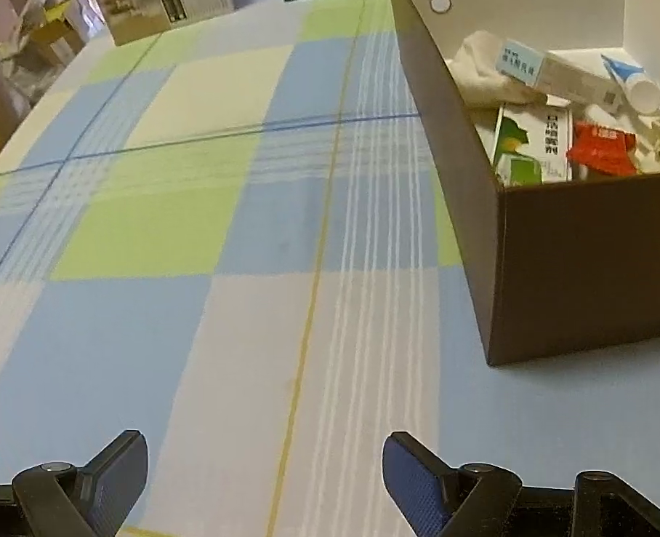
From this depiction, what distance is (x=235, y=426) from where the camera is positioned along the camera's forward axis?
27.5 cm

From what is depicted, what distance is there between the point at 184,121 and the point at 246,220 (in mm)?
183

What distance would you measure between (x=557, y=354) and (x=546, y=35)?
349 millimetres

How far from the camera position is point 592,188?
18.7 cm

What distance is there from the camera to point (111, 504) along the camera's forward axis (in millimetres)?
93

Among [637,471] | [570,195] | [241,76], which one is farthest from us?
[241,76]

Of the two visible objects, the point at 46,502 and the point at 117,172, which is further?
the point at 117,172

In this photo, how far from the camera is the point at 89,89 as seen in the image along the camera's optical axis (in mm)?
622

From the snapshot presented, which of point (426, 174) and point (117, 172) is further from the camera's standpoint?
point (117, 172)

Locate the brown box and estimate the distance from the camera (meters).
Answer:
[652,245], 0.208 meters

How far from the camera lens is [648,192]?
188 millimetres

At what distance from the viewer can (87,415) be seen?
0.964 ft

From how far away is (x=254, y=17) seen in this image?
66.3cm

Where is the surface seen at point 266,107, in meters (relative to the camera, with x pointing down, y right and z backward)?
(-0.152, -0.057, -0.495)

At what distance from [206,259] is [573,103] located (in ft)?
0.973

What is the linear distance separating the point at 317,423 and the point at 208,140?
11.84 inches

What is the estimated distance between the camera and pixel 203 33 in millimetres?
657

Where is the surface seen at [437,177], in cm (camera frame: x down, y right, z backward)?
(-6.6, 7.8, -38.4)
